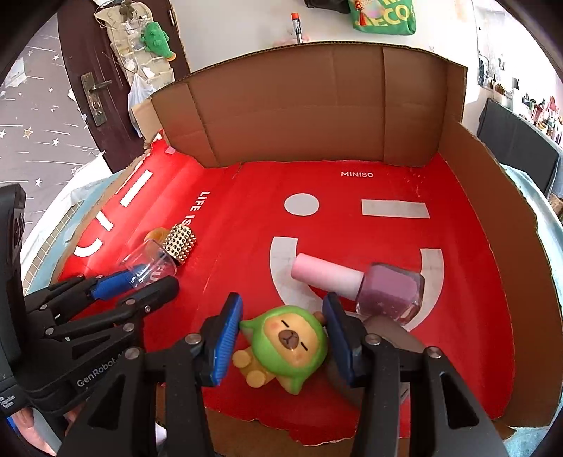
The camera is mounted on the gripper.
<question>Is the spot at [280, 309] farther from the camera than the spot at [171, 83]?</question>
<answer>no</answer>
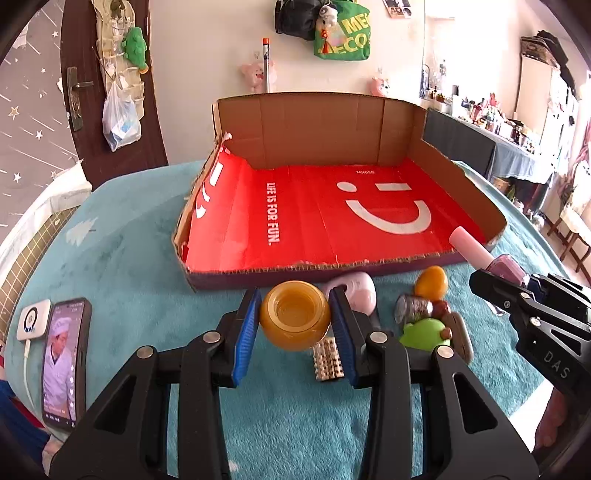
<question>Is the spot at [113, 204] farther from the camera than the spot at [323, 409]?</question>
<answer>yes</answer>
